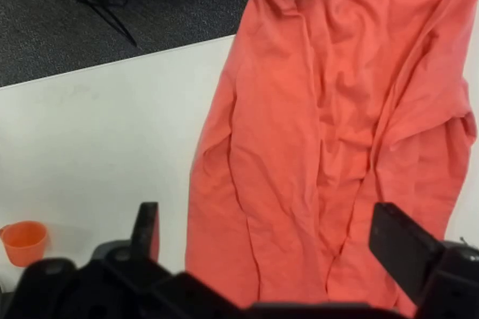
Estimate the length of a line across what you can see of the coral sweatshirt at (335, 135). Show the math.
Physical size ≈ 34.4 cm
Edges: (204, 124), (471, 148)
Apparent size = √((471 − 204)² + (148 − 124)²) = 268 px
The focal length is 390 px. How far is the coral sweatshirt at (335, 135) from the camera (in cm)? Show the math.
Distance = focal length × physical size / apparent size = 390 × 34.4 / 268 = 50.1 cm
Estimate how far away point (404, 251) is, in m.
0.134
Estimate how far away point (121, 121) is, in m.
0.518
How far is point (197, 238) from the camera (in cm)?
56.5
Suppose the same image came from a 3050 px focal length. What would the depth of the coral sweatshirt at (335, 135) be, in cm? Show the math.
Distance = focal length × physical size / apparent size = 3050 × 34.4 / 268 = 391.5 cm
